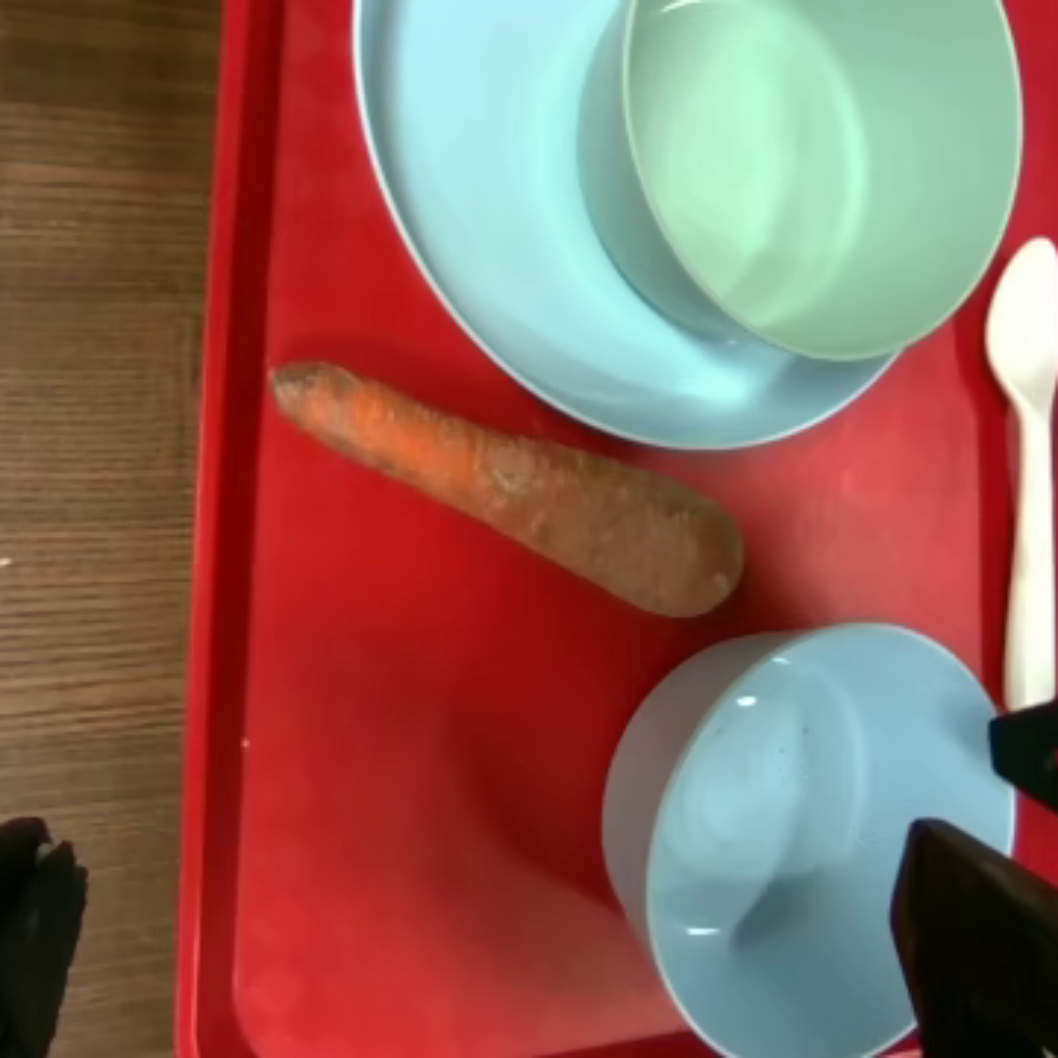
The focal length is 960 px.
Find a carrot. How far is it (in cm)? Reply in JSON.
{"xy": [515, 492], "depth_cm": 23.4}
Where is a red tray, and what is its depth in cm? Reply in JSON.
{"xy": [424, 733], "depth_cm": 25.4}
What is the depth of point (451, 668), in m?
0.255
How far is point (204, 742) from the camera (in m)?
0.230
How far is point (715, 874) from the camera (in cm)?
28.2
